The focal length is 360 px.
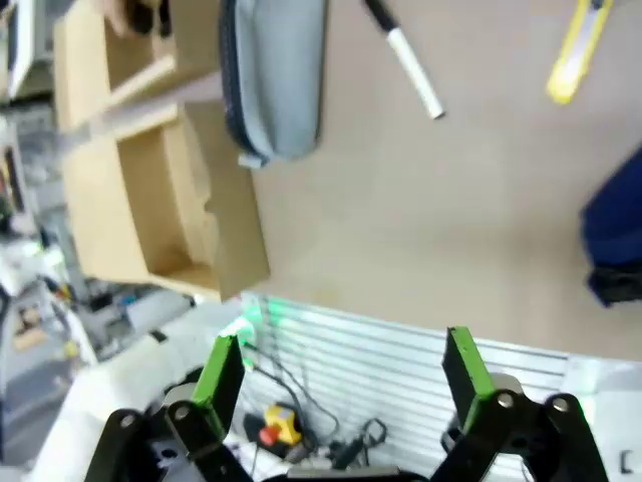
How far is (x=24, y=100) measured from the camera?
9.099 feet

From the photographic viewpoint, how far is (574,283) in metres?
0.267

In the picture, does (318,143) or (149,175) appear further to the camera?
(149,175)

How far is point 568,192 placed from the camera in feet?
0.815

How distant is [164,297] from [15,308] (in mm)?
1236

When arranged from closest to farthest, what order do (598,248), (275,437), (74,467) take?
1. (598,248)
2. (74,467)
3. (275,437)

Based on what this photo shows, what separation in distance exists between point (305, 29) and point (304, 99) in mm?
69

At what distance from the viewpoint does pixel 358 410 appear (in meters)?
0.686

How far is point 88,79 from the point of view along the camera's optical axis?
1.487 ft

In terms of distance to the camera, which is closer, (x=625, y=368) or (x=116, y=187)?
(x=625, y=368)

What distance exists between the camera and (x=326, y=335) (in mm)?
663

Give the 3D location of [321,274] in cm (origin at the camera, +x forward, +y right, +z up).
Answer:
(43.3, 0.1, -3.2)

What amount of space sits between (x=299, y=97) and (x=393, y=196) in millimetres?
130

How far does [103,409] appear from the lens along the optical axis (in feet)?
1.638

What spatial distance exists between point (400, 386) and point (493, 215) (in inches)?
16.12

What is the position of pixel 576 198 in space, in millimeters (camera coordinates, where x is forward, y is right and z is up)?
(246, 208, 40)

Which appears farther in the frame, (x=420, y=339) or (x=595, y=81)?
(x=420, y=339)

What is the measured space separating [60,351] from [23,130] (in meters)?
2.621

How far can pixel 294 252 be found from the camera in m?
0.446

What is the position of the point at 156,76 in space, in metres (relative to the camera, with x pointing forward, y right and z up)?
(0.350, -0.183, 0.190)

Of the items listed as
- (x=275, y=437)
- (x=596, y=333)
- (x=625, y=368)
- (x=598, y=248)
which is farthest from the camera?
(x=275, y=437)

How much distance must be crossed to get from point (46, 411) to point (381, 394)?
4.796 metres

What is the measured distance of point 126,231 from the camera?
512 millimetres
